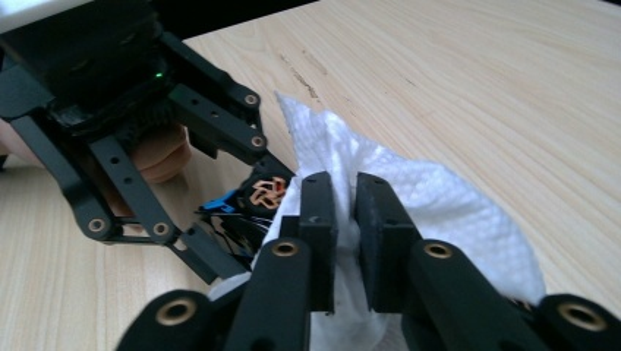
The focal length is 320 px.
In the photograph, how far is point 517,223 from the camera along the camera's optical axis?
7.03 inches

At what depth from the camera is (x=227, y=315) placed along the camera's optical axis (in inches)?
2.34

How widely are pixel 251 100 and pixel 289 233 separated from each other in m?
0.097

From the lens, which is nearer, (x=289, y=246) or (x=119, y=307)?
(x=289, y=246)

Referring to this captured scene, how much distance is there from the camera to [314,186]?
3.50 inches

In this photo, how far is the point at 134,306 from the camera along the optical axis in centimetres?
17.2

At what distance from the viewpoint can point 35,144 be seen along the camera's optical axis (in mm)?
122

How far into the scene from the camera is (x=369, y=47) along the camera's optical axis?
12.99 inches

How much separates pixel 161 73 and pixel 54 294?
0.469ft

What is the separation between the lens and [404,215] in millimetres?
75

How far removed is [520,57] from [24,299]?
41.1 cm

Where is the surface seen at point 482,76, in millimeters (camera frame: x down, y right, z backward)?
(-86, 150, -275)

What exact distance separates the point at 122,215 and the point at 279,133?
0.443 ft

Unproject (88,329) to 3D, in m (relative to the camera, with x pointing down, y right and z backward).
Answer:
(0.081, -0.116, -0.165)

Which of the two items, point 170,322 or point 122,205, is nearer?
point 170,322

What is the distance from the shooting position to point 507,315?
0.049m

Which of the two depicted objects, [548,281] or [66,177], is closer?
[66,177]
